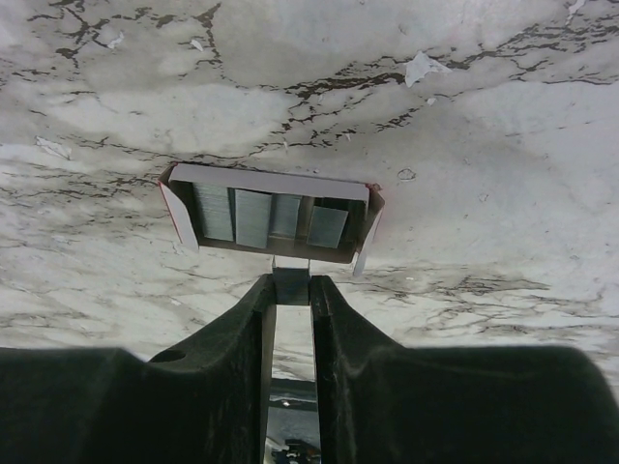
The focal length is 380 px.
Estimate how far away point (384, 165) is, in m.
0.122
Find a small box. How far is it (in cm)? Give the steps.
Location: (184, 183)
Edge pixels: (165, 201), (375, 231)
Apparent span = sqrt((375 - 165)^2 + (231 - 201)^2) = 212 px
Actual span: about 7.3 cm
Depth = focal length * actual span / apparent span = 380 * 7.3 / 212 = 13.1 cm
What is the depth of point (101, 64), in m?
0.102
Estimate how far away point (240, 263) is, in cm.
18.3
